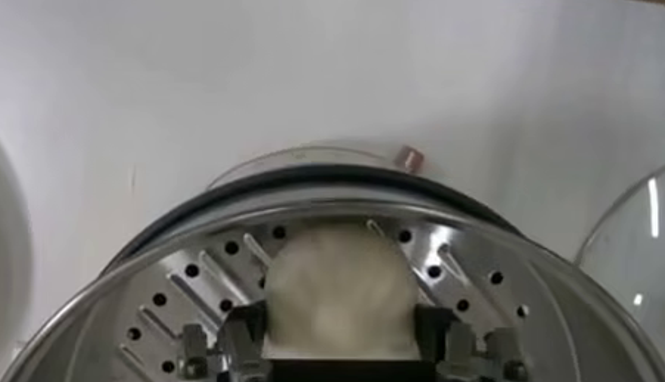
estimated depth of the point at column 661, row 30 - 0.396 meters
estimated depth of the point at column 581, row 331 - 0.251 meters
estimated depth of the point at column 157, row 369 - 0.247 meters
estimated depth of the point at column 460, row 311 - 0.256 meters
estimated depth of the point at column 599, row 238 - 0.412 meters
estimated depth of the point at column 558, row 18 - 0.387 meters
